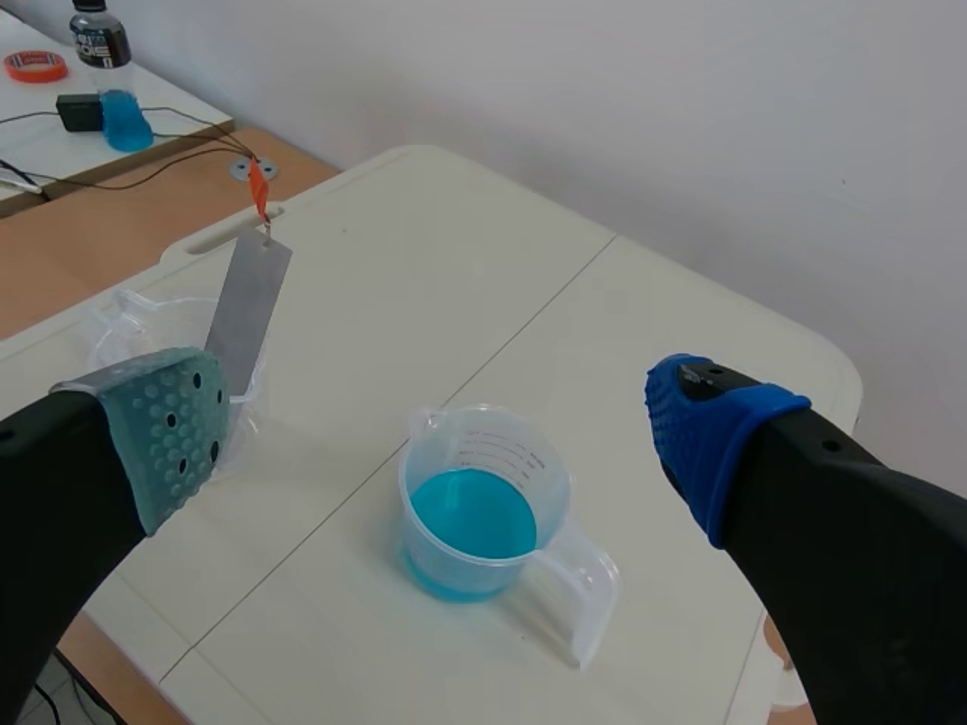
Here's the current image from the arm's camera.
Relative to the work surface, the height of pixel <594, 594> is 6.2 centimeters.
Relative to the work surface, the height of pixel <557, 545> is 7.1 centimeters.
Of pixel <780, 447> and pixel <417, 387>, pixel <780, 447> is higher.
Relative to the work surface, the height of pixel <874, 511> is 29.1 centimeters.
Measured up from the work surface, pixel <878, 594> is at 28.5 centimeters.
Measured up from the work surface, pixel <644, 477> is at 0.0 centimeters.
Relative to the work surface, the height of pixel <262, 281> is 10.8 centimeters.
